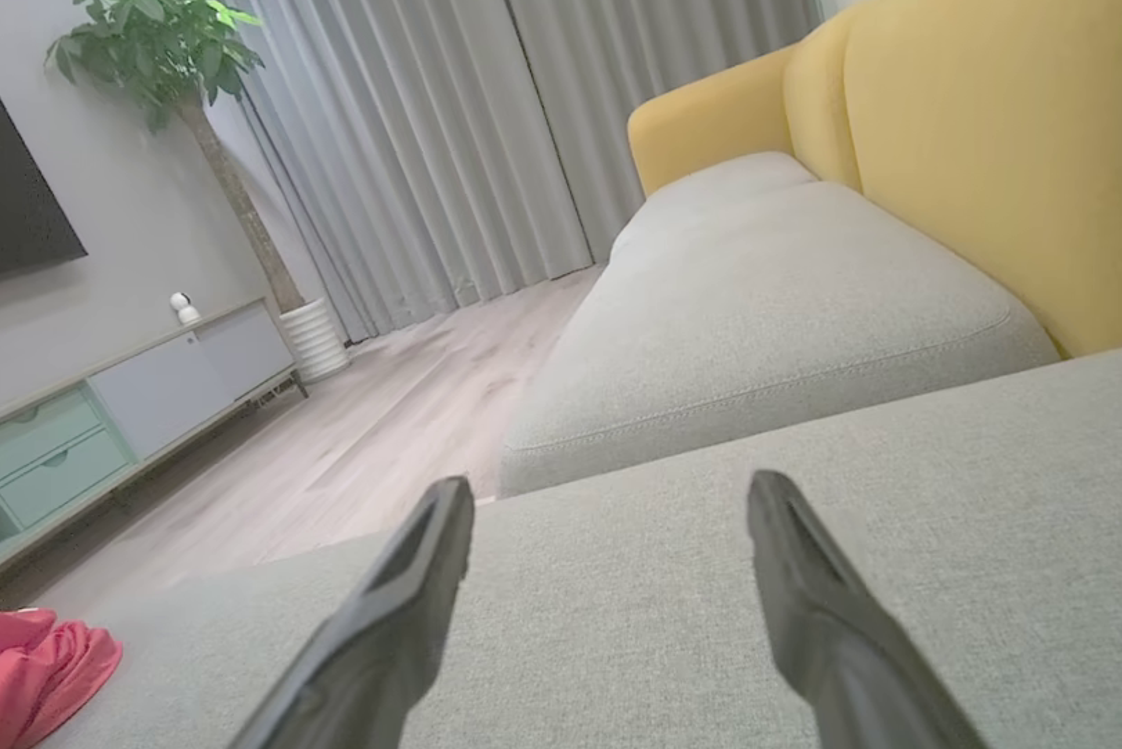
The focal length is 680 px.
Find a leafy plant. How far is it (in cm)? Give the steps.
Position in the image: (157, 13)
Endpoints: (61, 73), (233, 3)
Apparent size = √((233 - 61)² + (73 - 3)²) = 186 px
Actual size ≈ 77.5 cm
Depth = focal length × actual size / apparent size = 680 × 77.5 / 186 = 283.3 cm
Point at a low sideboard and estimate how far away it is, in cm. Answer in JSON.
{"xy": [32, 442], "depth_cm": 197.7}
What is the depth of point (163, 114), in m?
3.085
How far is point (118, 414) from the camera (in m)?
2.250
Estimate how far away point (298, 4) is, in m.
3.473
